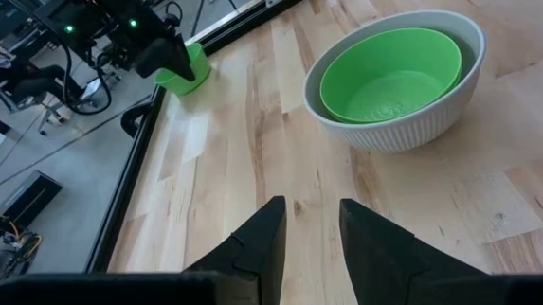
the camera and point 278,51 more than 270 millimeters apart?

yes

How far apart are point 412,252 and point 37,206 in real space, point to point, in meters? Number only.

3.357

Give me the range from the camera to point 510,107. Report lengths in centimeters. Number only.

26.3

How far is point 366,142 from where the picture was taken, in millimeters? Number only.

246

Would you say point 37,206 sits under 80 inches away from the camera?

no

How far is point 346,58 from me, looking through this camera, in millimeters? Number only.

322

